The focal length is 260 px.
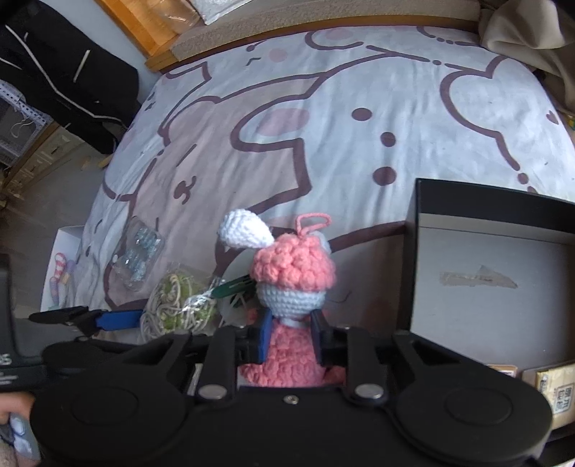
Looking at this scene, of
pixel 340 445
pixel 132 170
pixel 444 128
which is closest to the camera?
pixel 340 445

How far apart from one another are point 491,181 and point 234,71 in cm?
35.6

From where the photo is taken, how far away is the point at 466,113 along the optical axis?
7.95 inches

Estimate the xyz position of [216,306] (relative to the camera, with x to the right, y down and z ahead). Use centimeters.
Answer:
(-5.7, 4.5, 19.7)

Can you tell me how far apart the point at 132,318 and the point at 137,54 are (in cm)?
50.0

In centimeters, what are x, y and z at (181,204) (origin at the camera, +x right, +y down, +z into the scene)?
(-11.2, -4.6, 25.8)

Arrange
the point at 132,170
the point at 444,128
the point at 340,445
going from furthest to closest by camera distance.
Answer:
1. the point at 132,170
2. the point at 444,128
3. the point at 340,445

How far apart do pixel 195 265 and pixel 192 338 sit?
0.502 feet

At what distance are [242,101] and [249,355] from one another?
29.8 centimetres

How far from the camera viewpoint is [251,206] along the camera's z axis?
230 millimetres

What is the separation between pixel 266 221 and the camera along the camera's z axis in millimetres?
221

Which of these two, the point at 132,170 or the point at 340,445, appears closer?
the point at 340,445

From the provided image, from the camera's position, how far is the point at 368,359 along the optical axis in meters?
0.069

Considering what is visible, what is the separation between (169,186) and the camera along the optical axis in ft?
0.897

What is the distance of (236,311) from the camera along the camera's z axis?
193mm

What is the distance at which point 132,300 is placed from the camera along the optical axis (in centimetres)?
23.9

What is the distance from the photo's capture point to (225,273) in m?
0.217

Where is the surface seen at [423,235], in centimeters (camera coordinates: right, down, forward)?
(10.3, -1.0, 18.5)

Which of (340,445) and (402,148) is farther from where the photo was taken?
(402,148)

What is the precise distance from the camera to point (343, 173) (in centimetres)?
21.6

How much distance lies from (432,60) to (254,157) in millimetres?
263

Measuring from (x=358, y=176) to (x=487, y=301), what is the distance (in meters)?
0.146

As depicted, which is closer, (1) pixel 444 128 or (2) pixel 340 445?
(2) pixel 340 445
